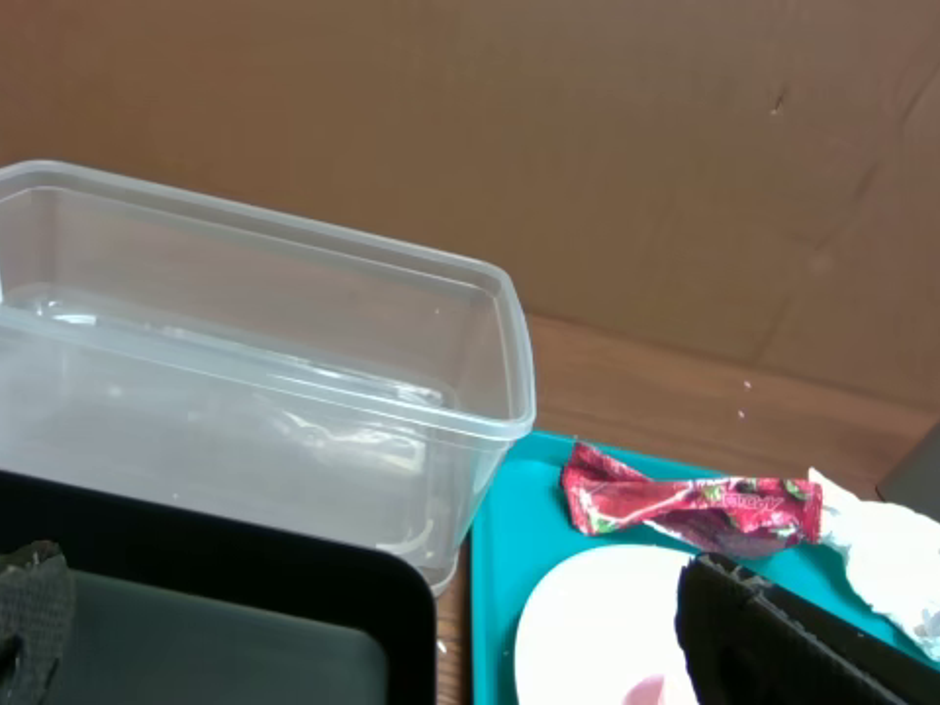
Operator: Which of the two, the black tray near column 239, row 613 or the white tissue, is closer to the fingers of the gripper?
Robot: The black tray.
